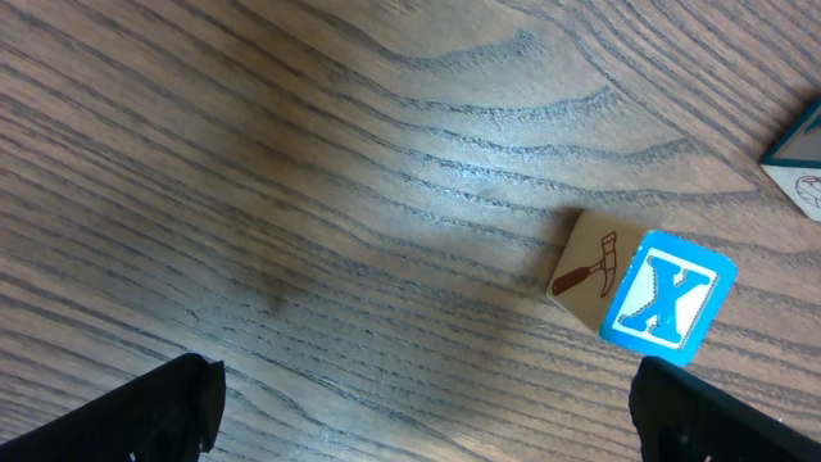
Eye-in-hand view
Q1. The wooden cube at (639,282): offset from the fingertips, in the hand frame?
A1. 58 millimetres right, 15 millimetres up, 18 millimetres forward

